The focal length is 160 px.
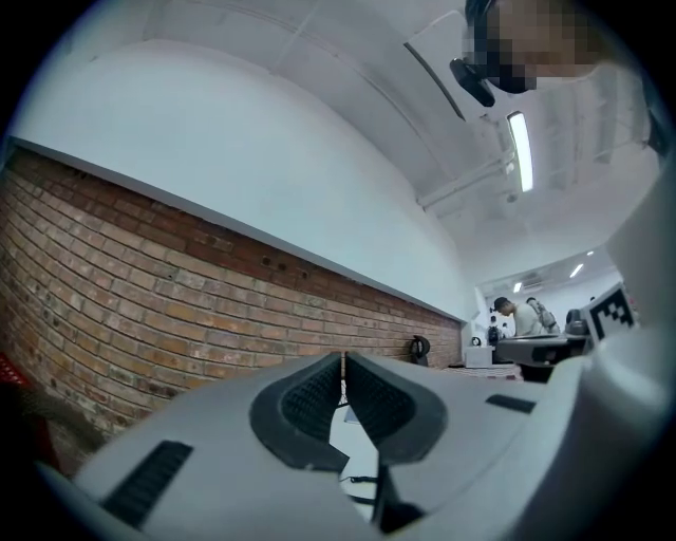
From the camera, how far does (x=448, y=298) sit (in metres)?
1.711

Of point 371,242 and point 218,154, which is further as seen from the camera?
point 371,242

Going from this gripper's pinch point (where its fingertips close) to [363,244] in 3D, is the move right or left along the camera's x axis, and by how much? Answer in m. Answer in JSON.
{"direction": "right", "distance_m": 0.130}

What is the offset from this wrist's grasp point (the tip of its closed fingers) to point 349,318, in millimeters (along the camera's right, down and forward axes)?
(43, 214, 752)

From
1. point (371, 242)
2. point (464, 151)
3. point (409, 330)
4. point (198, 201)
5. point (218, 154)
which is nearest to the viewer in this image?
point (198, 201)

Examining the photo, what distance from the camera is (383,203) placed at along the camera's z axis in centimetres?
123.3

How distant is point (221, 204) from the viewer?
462mm

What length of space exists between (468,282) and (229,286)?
353.2cm

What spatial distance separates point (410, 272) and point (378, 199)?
63.7cm

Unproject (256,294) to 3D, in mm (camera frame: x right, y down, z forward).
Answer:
(-341, 96, 599)

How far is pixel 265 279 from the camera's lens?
63.9 centimetres

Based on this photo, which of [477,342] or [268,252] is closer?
[268,252]

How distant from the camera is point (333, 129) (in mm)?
1110

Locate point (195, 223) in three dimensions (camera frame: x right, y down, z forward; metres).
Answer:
(-0.582, -0.191, 0.499)

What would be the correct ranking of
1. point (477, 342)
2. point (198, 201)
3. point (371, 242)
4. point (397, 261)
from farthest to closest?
point (477, 342)
point (397, 261)
point (371, 242)
point (198, 201)

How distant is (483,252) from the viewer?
2.546 meters

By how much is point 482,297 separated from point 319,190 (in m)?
3.959

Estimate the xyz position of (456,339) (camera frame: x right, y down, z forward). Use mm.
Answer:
(1828, 1084, 2046)

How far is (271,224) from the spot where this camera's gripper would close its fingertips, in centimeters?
58.6

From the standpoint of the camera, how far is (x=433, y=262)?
1649 mm

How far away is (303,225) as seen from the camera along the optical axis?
2.198 ft

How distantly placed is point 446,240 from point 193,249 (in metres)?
3.128

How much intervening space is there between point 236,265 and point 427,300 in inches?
55.42

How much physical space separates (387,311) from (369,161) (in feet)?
4.473

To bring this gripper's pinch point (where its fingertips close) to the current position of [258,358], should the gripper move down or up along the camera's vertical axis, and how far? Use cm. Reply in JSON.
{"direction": "down", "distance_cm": 28.8}

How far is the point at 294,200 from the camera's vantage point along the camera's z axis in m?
0.672
